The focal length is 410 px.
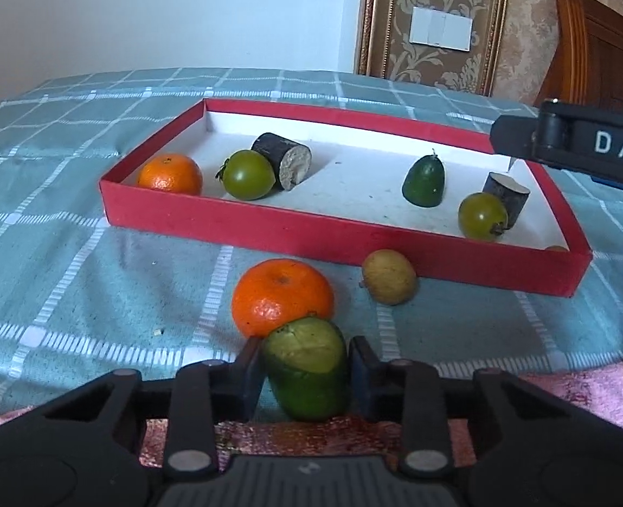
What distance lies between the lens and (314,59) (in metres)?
0.87

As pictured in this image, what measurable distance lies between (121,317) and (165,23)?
795 millimetres

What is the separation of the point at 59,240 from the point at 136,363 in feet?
0.40

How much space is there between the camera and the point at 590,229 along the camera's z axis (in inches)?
11.74

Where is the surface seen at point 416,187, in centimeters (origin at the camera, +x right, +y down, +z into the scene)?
(7.7, -4.8, 28.7)

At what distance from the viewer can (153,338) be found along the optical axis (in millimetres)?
176

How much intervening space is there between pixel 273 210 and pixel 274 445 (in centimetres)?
12.5

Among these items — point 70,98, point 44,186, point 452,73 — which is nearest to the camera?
point 44,186

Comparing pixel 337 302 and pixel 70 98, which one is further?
pixel 70 98

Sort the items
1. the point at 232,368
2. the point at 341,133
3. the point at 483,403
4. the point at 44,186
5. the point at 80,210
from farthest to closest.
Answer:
the point at 341,133 > the point at 44,186 > the point at 80,210 > the point at 232,368 > the point at 483,403

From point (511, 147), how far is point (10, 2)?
3.291ft

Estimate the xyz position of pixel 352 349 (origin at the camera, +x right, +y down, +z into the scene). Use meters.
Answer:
(0.013, 0.031, 0.128)

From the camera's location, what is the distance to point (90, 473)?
5.2cm

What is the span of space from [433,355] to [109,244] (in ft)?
0.65

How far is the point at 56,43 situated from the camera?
67.9cm

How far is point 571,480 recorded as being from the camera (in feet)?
0.16

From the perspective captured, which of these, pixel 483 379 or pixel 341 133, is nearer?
pixel 483 379

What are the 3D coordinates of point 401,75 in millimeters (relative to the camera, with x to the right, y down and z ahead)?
(210, -414, 862)

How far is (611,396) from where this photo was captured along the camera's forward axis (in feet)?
0.47

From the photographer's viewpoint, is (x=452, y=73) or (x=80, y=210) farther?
(x=452, y=73)

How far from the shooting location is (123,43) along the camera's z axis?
2.410 ft

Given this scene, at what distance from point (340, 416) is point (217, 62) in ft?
2.84

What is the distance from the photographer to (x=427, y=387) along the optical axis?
0.288 feet
